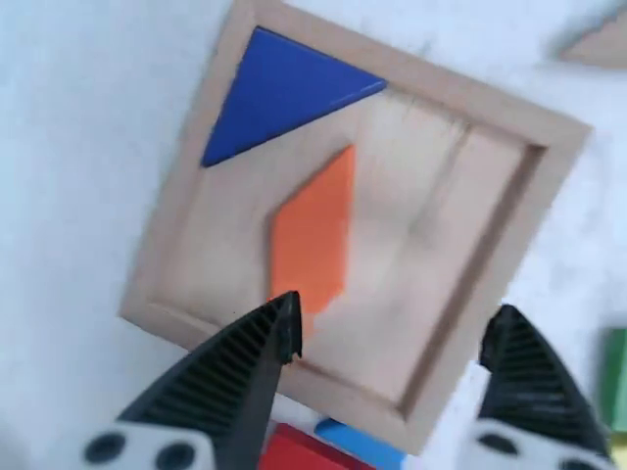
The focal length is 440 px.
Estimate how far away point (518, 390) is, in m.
0.09
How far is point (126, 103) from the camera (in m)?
0.17
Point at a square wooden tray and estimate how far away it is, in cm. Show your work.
Location: (441, 90)
Opposite edges: (179, 143), (503, 292)
Size in the image = sqrt((503 - 179)^2 + (292 - 143)^2) = 357 px
Actual size: about 13.0 cm
Depth = focal length * actual size / size in the image = 440 * 13.0 / 357 = 16.0 cm
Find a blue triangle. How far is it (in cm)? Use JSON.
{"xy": [279, 88], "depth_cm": 15.6}
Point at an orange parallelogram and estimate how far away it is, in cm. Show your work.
Location: (313, 230)
Opposite edges: (270, 235), (348, 241)
Size in the image = sqrt((348 - 270)^2 + (241 - 235)^2) = 78 px
Actual size: about 2.9 cm
Depth = focal length * actual size / size in the image = 440 * 2.9 / 78 = 16.4 cm
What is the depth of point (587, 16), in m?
0.14
